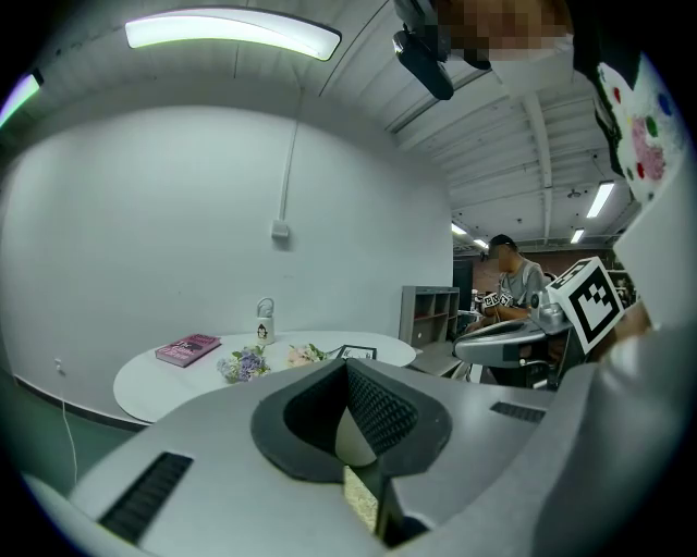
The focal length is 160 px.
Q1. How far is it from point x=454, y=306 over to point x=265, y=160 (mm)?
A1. 2144 millimetres

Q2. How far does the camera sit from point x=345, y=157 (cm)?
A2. 104.9 centimetres

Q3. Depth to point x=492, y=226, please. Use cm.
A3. 312.3 centimetres

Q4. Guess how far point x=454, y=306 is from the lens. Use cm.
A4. 162.6 centimetres

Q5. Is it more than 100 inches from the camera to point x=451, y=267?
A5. no

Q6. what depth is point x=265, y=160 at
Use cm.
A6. 79.0 centimetres

